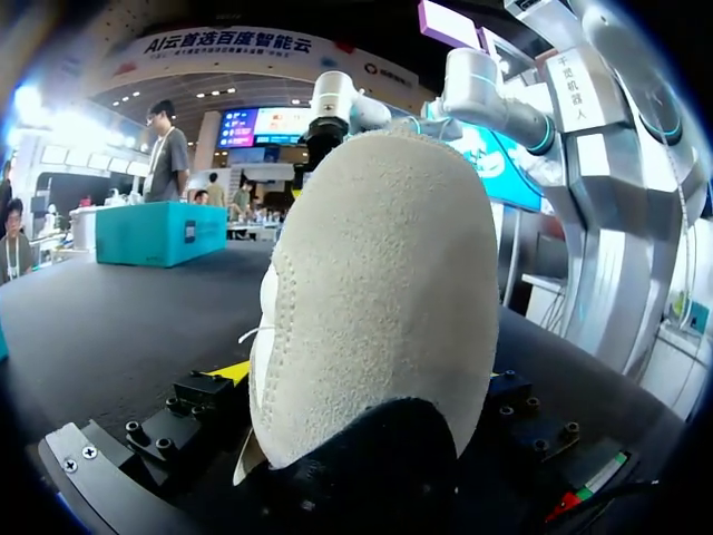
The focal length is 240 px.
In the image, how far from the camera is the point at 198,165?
16.376 ft

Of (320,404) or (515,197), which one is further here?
(515,197)

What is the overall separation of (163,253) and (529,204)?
2.120 metres

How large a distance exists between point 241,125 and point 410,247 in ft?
24.002

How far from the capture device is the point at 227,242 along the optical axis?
33.79 inches

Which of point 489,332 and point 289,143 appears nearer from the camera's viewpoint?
point 489,332

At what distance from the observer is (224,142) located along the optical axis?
16.849 ft

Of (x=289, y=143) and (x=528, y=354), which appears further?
(x=289, y=143)

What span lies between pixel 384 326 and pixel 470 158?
178.7 cm

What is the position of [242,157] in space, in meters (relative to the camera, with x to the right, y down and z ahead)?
(-3.023, -3.091, 5.287)

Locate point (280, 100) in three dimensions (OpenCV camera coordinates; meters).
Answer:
(-2.147, -4.946, 5.223)

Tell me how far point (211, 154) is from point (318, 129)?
22.387ft

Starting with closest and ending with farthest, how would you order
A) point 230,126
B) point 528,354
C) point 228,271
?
point 528,354, point 228,271, point 230,126

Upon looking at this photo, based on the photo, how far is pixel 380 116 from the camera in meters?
0.500

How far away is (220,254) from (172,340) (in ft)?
1.637

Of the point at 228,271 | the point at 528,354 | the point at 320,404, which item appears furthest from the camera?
the point at 228,271

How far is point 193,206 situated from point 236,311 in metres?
0.400

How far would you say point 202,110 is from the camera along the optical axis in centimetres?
442.0

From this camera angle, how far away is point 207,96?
160.43 inches

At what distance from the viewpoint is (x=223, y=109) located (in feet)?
15.977

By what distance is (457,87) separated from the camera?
0.341 meters

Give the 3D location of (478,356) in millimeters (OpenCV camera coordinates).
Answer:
(28, 19, 46)

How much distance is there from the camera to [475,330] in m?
0.046
